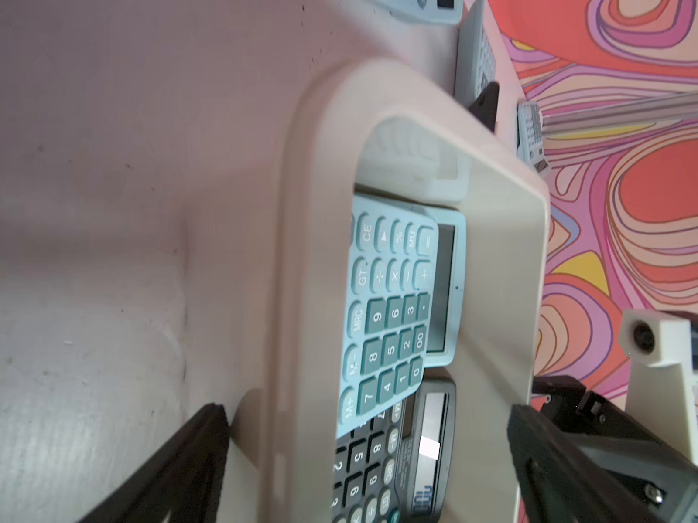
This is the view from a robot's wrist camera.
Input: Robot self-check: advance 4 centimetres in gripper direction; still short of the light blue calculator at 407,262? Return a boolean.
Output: True
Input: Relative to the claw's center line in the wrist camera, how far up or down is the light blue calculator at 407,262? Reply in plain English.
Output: It's 1.0 centimetres up.
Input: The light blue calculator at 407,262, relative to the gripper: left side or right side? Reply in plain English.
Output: Looks like right.
